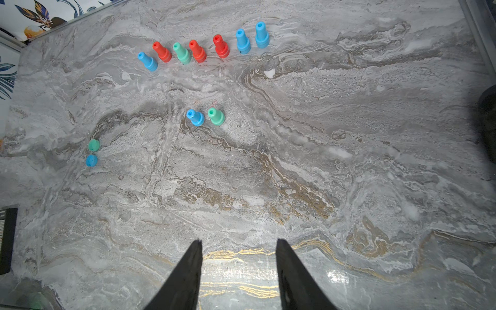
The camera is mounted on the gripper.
To center the green cap at (216, 114) on the tool axis, the gripper moves 0.046 metres to the left and 0.005 metres up.
The side offset from the fingertips to the blue plastic stamp at (195, 115) works out to 0.086 metres to the left.
The distance between the lens and the blue plastic stamp at (195, 115) is 0.321 metres.
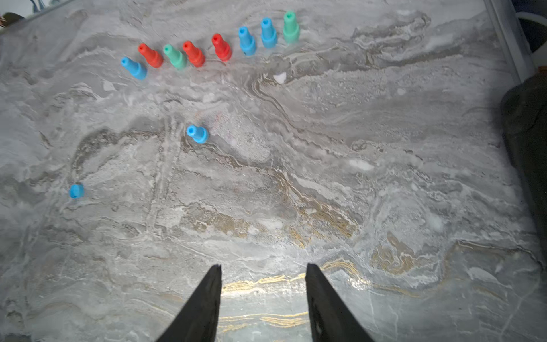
The side offset from the fingertips to the blue plastic stamp at (198, 133) works out to 0.110 metres to the left.
The distance between the lens and the blue plastic stamp at (198, 133) is 0.307 metres.
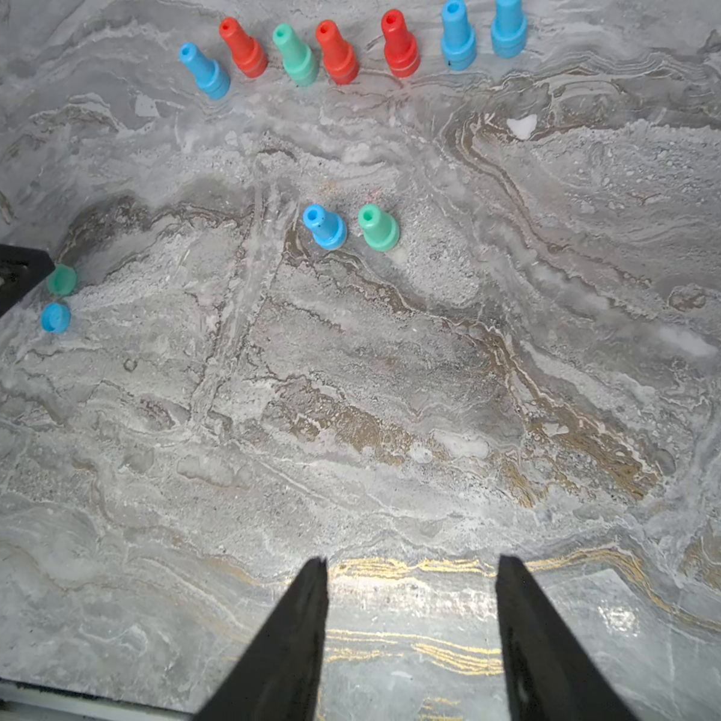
The side offset from the fingertips to the blue cap at (322, 221) works out to 0.069 metres to the left.
The distance between the lens and the blue cap at (322, 221) is 0.290 metres.
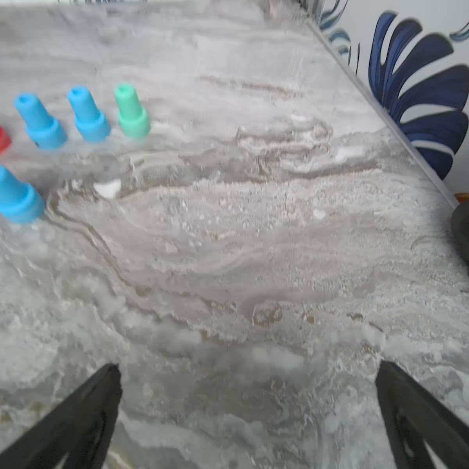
The side offset from the fingertips to the green cap works out to 0.107 metres to the left.
The distance between the lens and the green cap is 0.235 metres.
